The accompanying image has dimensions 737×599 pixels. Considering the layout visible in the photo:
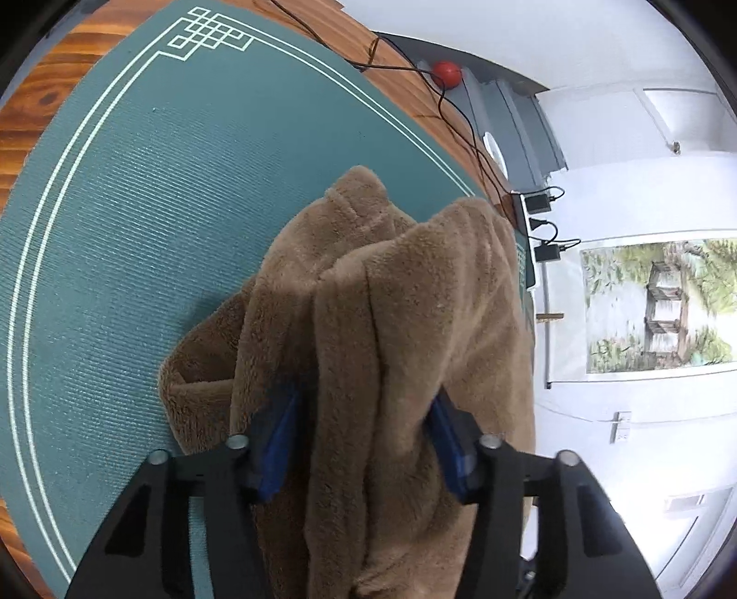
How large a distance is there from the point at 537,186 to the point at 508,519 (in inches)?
63.95

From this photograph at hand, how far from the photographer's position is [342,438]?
8.4 cm

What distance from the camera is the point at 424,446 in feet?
0.30

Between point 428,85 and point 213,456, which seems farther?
point 428,85

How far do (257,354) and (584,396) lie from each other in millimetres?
1563

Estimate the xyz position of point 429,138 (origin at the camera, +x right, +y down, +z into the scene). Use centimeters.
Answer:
(7.7, -21.5, 29.9)

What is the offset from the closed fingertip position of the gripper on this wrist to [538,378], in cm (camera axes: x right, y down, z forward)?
(91.2, 31.7, 114.9)

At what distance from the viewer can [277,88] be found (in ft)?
0.51

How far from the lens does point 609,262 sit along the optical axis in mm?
1044

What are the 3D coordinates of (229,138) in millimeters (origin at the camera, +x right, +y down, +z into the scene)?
(-83, -106, 135)

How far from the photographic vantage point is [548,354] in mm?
1259

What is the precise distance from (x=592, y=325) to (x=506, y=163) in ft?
3.29

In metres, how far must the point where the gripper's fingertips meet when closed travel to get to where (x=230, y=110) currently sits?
0.19

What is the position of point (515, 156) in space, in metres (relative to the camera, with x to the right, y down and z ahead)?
(0.853, -0.893, 1.285)

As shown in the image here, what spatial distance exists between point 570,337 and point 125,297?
1.59m

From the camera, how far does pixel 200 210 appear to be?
12.6 cm

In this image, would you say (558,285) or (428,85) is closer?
(428,85)

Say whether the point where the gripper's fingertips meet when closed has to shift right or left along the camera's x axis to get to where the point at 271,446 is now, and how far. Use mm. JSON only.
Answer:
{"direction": "left", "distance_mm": 26}

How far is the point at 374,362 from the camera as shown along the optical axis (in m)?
0.09

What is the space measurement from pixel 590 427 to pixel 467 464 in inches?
61.69

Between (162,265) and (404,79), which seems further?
(404,79)

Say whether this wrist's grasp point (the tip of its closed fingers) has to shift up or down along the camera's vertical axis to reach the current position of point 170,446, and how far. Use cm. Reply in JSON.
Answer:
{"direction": "down", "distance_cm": 3.2}

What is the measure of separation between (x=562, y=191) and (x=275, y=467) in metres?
1.81

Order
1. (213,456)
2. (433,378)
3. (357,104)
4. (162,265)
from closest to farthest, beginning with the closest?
(213,456)
(433,378)
(162,265)
(357,104)

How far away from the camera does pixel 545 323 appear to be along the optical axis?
1.29m

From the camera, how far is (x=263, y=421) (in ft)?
0.26

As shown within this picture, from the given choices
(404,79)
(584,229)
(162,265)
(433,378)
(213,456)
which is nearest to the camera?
(213,456)
